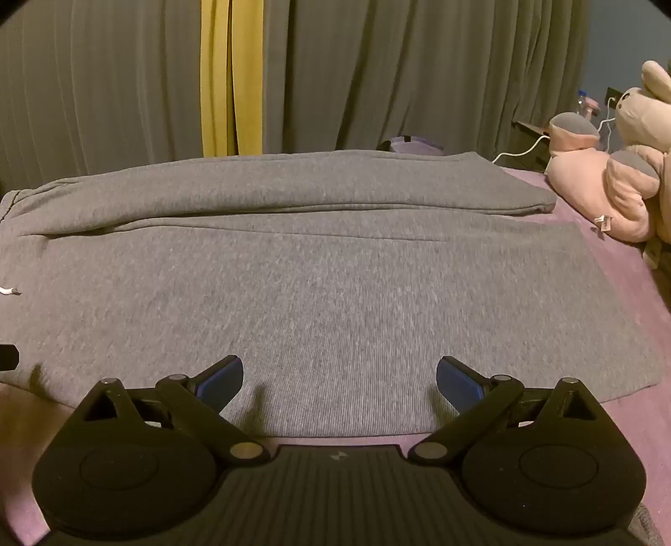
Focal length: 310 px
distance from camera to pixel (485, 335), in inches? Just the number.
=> 7.8
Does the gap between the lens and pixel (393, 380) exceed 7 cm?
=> yes
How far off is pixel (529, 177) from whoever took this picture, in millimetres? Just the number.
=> 572
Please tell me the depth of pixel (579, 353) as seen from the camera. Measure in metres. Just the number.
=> 0.182
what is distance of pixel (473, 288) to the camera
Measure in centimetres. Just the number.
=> 23.4
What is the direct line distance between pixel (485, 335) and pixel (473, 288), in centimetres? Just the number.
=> 4.8
